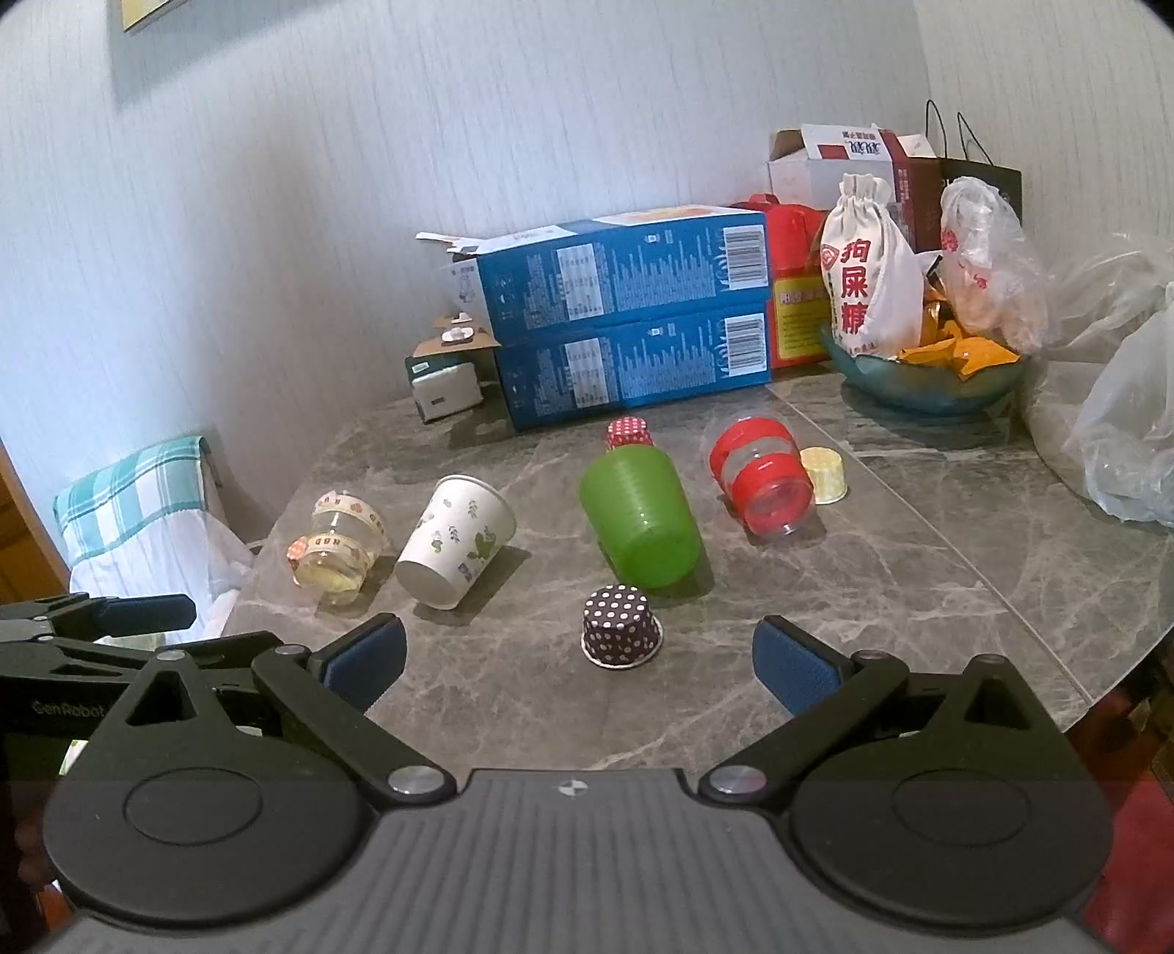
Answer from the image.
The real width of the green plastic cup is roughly 6.2 cm.
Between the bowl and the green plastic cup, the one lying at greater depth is the bowl.
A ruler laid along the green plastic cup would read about 9.8 cm.
